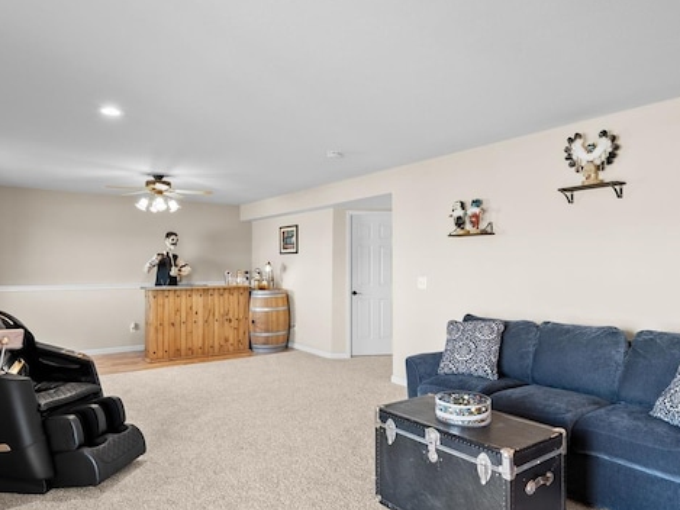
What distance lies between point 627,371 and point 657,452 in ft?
2.35

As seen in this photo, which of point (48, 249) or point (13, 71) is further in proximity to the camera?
point (48, 249)

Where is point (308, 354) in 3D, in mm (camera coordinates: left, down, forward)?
(428, 1332, 6526)

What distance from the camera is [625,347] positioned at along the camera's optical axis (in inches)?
113

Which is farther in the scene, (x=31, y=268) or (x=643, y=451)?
(x=31, y=268)

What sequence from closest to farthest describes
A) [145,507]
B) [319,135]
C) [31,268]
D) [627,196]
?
[145,507] → [627,196] → [319,135] → [31,268]

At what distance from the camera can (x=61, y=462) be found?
2.59 m

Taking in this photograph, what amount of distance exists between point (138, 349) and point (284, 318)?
210cm

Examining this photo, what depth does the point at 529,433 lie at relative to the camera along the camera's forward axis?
83.0 inches

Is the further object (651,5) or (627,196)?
(627,196)

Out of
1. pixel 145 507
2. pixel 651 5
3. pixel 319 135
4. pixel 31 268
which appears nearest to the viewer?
pixel 651 5

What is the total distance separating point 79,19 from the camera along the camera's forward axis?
6.65ft

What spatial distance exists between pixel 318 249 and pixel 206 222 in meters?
2.08

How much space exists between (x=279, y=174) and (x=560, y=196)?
288 centimetres

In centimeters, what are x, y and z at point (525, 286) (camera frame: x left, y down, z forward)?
(-143, 24, 378)

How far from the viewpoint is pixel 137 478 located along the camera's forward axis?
8.98 feet

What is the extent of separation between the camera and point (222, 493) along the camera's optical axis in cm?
256

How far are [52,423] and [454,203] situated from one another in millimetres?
3339

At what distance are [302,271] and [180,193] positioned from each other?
6.77 ft

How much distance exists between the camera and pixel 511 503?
188cm

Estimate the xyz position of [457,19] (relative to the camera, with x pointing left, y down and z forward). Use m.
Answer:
(-0.48, -0.97, 2.04)

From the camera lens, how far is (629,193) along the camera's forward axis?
3.16 m

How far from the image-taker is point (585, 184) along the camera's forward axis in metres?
3.32
